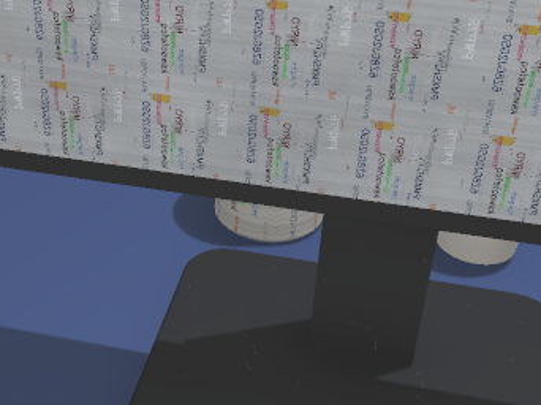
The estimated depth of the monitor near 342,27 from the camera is 37 cm.
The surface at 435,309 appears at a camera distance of 52 cm.
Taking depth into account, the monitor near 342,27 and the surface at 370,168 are 7 cm apart.
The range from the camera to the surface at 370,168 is 40 cm.
